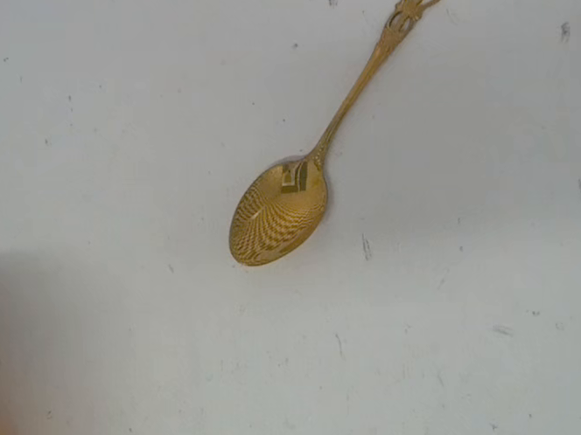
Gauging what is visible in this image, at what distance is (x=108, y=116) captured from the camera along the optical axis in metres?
0.30

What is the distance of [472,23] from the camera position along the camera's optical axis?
0.924 ft

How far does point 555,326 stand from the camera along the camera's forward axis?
246 mm

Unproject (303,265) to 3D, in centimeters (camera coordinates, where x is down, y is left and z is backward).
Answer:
(2.0, -0.8, -26.6)

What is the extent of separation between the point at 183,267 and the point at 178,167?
0.150 feet

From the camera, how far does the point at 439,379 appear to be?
0.25 meters

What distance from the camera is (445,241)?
0.26 m

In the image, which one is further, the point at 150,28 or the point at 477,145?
the point at 150,28

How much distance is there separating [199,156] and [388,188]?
91 mm

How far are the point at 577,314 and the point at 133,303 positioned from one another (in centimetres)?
19.4

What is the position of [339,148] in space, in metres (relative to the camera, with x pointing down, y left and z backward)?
(-0.031, -0.025, -0.276)

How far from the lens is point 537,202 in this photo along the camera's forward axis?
0.848ft

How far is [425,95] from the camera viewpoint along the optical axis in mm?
276

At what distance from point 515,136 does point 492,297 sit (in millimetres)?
71

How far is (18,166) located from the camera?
0.30 m

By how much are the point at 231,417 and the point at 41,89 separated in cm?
18.0

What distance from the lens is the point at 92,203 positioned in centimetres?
28.6

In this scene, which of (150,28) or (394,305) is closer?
(394,305)

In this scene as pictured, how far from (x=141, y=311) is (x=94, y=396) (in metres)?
0.04

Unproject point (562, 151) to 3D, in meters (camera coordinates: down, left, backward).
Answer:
(-0.029, -0.126, -0.262)

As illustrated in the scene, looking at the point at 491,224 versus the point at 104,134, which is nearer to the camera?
the point at 491,224
